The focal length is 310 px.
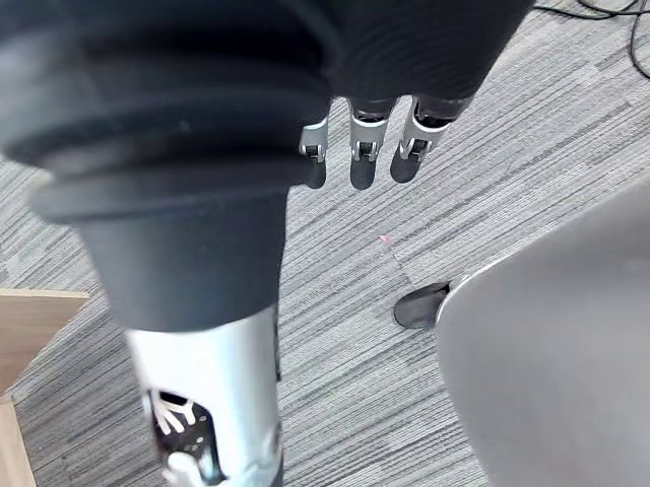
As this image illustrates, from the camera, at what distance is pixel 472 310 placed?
0.544 ft

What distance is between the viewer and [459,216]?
0.59 meters

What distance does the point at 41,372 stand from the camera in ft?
2.76

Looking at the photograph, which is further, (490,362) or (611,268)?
(490,362)

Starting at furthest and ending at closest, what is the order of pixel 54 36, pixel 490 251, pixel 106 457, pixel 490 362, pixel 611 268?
pixel 106 457 > pixel 490 251 > pixel 490 362 > pixel 611 268 > pixel 54 36

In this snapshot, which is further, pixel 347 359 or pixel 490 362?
pixel 347 359

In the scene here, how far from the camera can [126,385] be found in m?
0.76

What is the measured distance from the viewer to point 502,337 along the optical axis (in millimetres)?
147

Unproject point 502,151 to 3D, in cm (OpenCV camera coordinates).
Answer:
(35.8, -20.3, 58.6)

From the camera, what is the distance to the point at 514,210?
0.57m

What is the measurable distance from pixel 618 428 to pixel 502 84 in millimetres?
688

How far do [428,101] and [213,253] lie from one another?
0.337 feet

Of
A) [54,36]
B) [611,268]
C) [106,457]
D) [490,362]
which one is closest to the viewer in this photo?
[54,36]

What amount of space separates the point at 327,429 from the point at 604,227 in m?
0.62

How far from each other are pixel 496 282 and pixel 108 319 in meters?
0.92

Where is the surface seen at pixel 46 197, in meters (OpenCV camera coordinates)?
(-0.037, -0.008, 0.041)

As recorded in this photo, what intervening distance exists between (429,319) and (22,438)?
1.13 m

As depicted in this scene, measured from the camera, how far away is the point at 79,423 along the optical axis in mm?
782

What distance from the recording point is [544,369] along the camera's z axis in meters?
0.13

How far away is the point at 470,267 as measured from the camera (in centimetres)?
57.7

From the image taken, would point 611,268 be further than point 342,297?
No

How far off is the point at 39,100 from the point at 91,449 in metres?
1.04

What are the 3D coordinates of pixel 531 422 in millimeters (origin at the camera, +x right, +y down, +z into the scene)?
(99, 77, 140)
